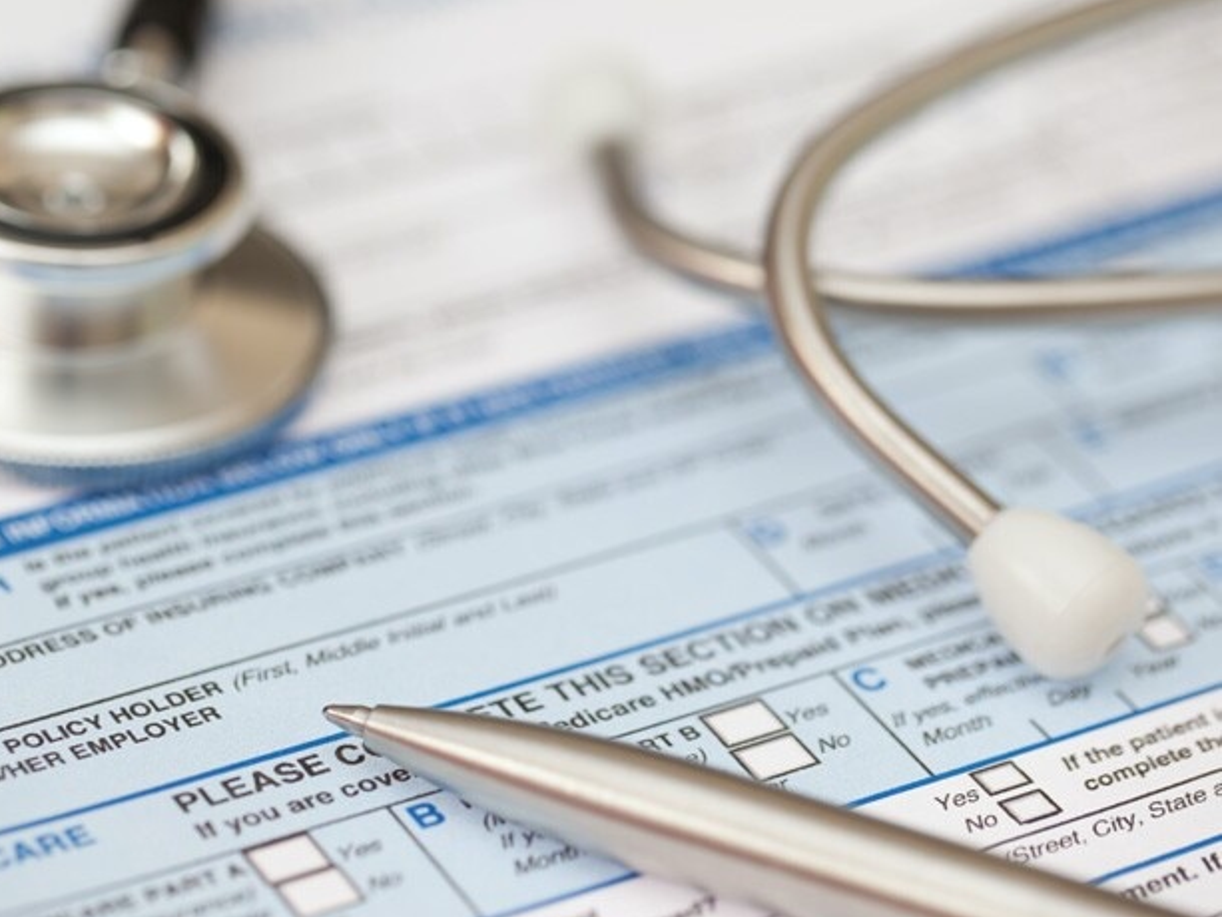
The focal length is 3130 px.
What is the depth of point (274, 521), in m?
0.25
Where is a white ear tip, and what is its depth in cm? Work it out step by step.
Position in the image: (1057, 589)
Edge pixels: (983, 531), (1119, 642)
Size in the image = sqrt((1119 - 983)^2 + (642 - 531)^2) = 176 px
True size: about 1.3 cm
Distance = focal length * true size / size in the image = 3130 * 1.3 / 176 = 23.1 cm
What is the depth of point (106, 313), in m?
0.25
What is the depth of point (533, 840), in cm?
22.3
